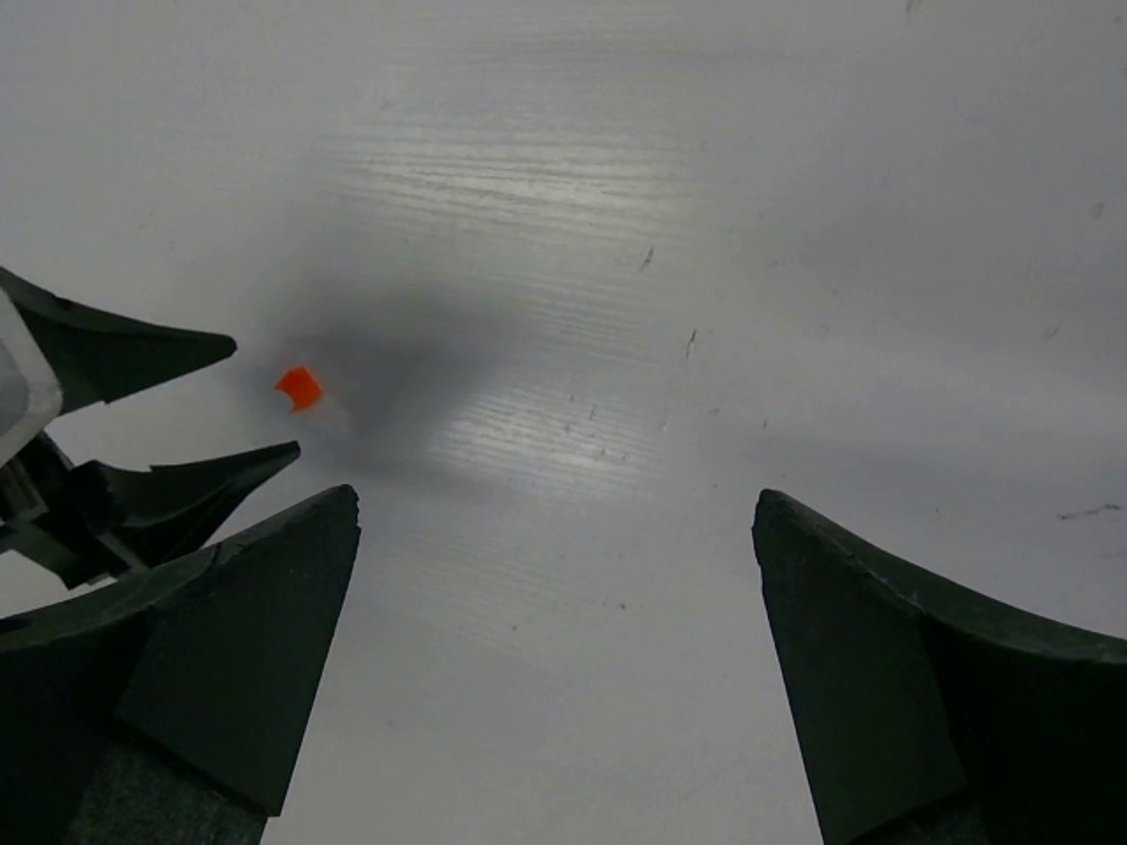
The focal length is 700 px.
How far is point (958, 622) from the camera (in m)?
0.077
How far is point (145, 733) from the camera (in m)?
0.079
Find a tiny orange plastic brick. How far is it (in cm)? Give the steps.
Pixel: (300, 382)
Edge pixels: (287, 370), (311, 405)
Span in the image = sqrt((311 - 287)**2 + (405 - 370)**2) = 42 px
Physical span ~ 2.0 cm
Distance from the camera = focal length * physical span / span in the image = 700 * 2.0 / 42 = 33.3 cm
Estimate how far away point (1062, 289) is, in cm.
22.6
